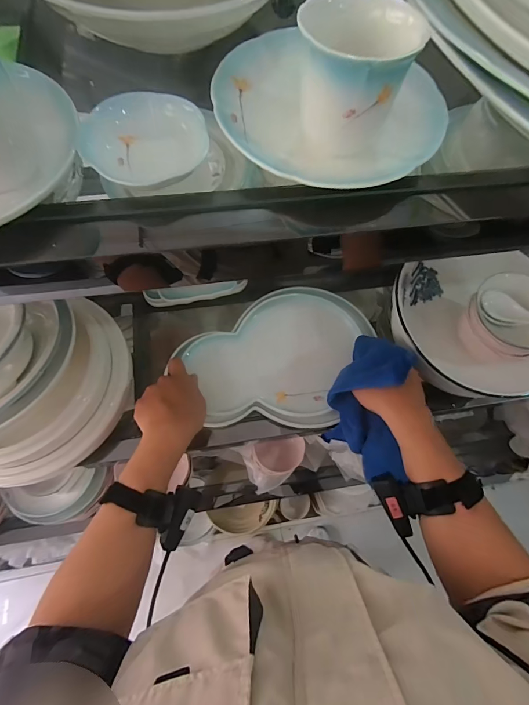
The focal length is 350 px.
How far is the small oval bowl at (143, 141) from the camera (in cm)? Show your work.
Opposite edges: (78, 141), (209, 141)
True span ≈ 9.8 cm
Apparent span = 209 − 78 = 131 px
Distance from the camera = focal length × true span ÷ apparent span = 350 × 9.8 ÷ 131 = 26.2 cm
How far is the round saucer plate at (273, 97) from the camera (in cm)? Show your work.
Opposite edges: (211, 80), (439, 148)
True span ≈ 19.7 cm
Apparent span = √((439 − 211)² + (148 − 80)²) = 238 px
Distance from the camera = focal length × true span ÷ apparent span = 350 × 19.7 ÷ 238 = 29.0 cm
